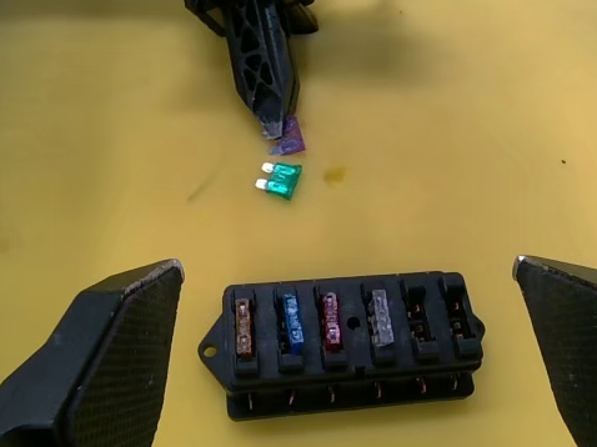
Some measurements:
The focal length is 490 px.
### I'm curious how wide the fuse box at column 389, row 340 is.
0.046 m

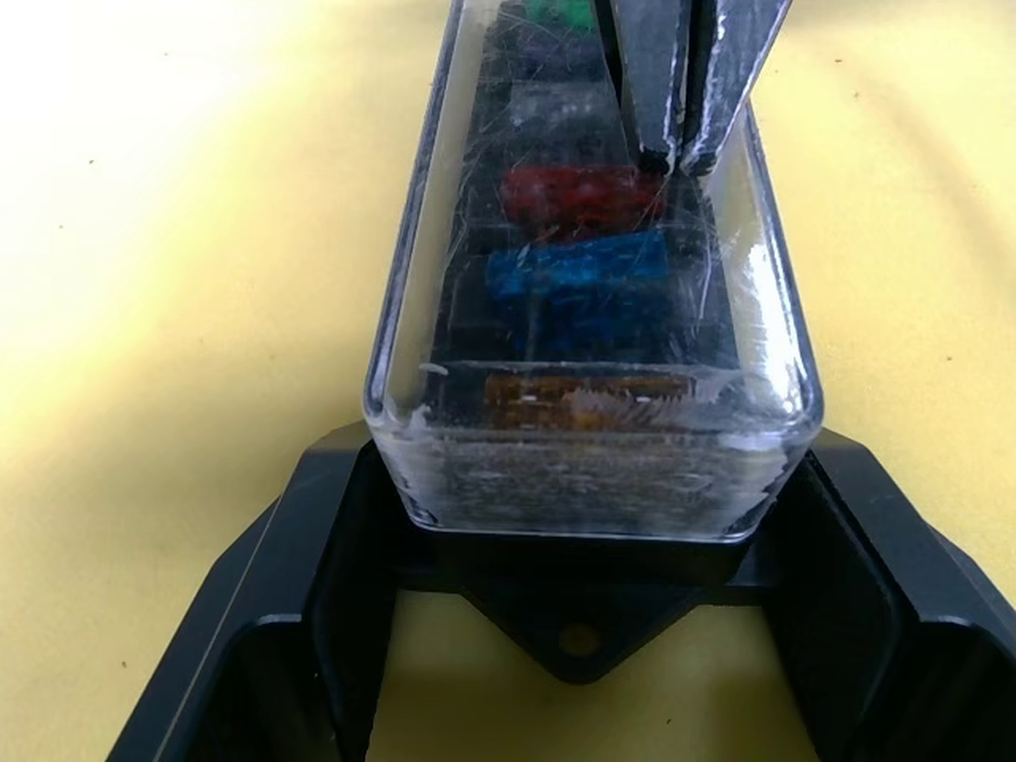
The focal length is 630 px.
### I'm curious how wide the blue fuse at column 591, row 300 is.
0.017 m

